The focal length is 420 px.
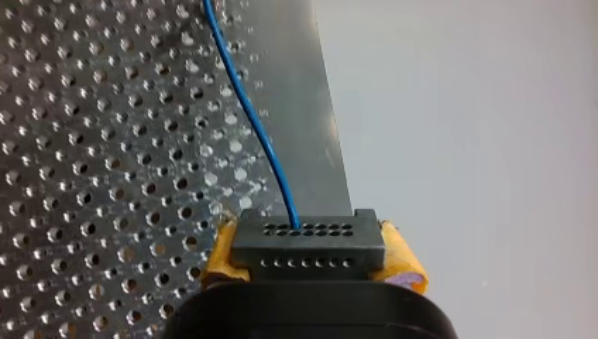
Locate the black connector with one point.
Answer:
(308,245)

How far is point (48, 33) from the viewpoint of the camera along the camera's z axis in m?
0.28

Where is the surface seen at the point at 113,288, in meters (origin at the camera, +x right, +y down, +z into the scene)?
(-0.118, 0.067, 0.268)

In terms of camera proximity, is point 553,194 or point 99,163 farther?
point 553,194

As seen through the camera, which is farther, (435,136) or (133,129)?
(435,136)

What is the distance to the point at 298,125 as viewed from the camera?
29.7cm

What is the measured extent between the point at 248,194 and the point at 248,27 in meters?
0.12

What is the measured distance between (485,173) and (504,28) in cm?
11.7

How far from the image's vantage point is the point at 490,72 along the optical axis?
0.33 metres

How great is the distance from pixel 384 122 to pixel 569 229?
0.17 m

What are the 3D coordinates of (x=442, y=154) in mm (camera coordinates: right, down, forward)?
(105, -20, 317)

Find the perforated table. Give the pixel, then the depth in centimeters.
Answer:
(106, 141), 27.8 centimeters

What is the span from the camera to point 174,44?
0.29 metres

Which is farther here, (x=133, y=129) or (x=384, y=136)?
(x=384, y=136)

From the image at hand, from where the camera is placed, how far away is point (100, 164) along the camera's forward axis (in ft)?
0.91

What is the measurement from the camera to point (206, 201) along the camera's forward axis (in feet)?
0.93

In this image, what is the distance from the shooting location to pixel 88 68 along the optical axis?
282mm

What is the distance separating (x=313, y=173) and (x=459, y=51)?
151 mm

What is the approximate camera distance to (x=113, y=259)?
270 mm

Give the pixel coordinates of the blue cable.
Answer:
(254, 117)
